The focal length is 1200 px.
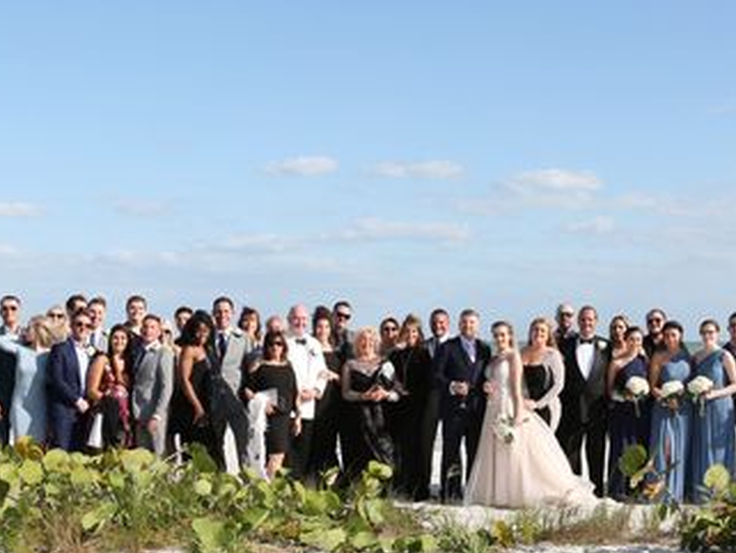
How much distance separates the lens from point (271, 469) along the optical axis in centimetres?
1106

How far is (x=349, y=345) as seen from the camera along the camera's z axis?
12.4 meters

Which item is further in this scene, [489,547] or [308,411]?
[308,411]

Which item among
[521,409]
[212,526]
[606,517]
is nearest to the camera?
[212,526]

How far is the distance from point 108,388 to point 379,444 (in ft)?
8.51

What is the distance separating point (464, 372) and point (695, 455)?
236 cm

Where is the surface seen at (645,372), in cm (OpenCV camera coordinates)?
(272, 94, 1162)

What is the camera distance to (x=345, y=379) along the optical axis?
38.2 feet

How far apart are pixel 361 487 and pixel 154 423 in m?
4.43

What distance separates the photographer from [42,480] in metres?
6.77

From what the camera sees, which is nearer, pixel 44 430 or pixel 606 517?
pixel 606 517

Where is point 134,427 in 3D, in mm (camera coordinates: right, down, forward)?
(-2148, 1403, 11185)

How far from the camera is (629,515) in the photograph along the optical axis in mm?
7289

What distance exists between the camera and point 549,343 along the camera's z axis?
1160 centimetres

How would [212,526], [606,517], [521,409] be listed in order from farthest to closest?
[521,409]
[606,517]
[212,526]

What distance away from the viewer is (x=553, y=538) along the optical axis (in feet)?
22.8

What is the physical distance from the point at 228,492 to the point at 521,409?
4699 mm

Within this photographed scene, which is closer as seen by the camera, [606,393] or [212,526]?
[212,526]

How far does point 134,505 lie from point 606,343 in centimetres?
684

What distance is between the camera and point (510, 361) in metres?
11.0

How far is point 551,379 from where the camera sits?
1132 cm

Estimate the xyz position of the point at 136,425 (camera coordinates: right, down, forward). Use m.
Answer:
(-2.12, 1.38, 11.13)

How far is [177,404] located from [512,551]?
522 cm
